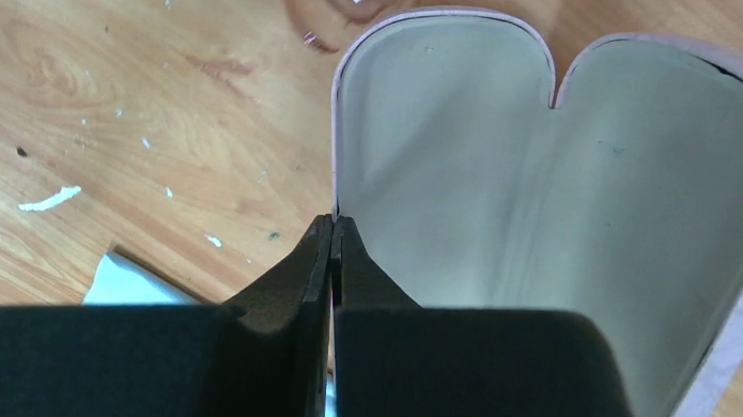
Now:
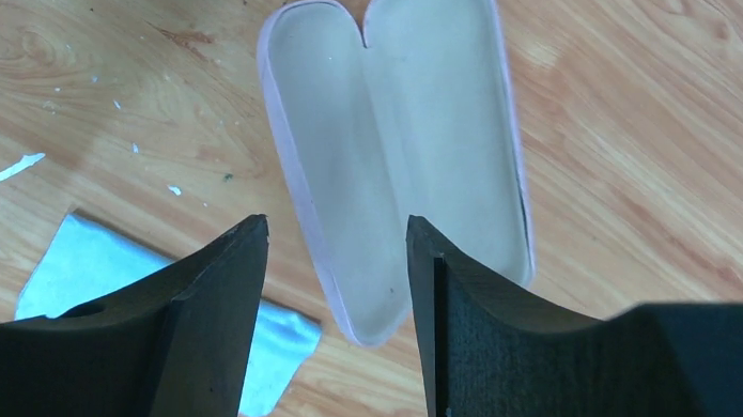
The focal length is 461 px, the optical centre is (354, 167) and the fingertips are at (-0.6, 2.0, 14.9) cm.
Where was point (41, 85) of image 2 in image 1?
[67, 115]
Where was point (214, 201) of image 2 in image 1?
[258, 259]
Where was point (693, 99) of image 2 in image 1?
out of view
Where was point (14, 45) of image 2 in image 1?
[35, 70]
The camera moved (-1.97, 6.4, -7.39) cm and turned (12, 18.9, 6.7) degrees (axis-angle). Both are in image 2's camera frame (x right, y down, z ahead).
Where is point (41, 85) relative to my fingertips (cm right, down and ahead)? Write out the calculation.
In image 1: (67, 115)
Lens distortion: small
Without the rotation = (67, 115) rotated by (-12, -18.9, -6.7) degrees = (-214, 269)
Parallax in x = -214 − 41 = -255 px
Pixels from centre = -214 − 354 = -568 px
Depth = (focal length × move right − pixels from centre × move ahead) ÷ parallax = (461 × (-1.97) − (-568) × (-7.39)) ÷ (-255) = (-908.17 − 4197.52) ÷ (-255) = -5105.69 ÷ (-255) = 20.0 cm
Right of the camera = (x − centre x) × depth ÷ focal length = (41 − 354) × 20.0 ÷ 461 = -13.6 cm
Down from the camera = (y − centre y) × depth ÷ focal length = (85 − 167) × 20.0 ÷ 461 = -3.6 cm
From the fingertips = (right, down, depth) − fingertips = (-13.6, -3.6, 20.0) − (-0.6, 2.0, 14.9) = (-13.0, -5.6, 5.1) cm
Would closing now pinch that exact spot? no
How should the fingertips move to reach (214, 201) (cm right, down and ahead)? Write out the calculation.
In image 1: (258, 259)
Lens distortion: small
Without the rotation = (258, 259) rotated by (-12, -18.9, -6.7) degrees = (87, 411)
Parallax in y = 411 − 201 = 210 px
Pixels from centre = 411 − 167 = 244 px
Depth = (focal length × move down − pixels from centre × move ahead) ÷ parallax = (461 × 6.4 − 244 × (-7.39)) ÷ 210 = (2950.4 − (-1803.16)) ÷ 210 = 4753.56 ÷ 210 = 22.6 cm
Right of the camera = (x − centre x) × depth ÷ focal length = (214 − 354) × 22.6 ÷ 461 = -6.9 cm
Down from the camera = (y − centre y) × depth ÷ focal length = (201 − 167) × 22.6 ÷ 461 = 1.7 cm
From the fingertips = (right, down, depth) − fingertips = (-6.9, 1.7, 22.6) − (-0.6, 2.0, 14.9) = (-6.3, -0.3, 7.7) cm
Would closing now pinch that exact spot? no
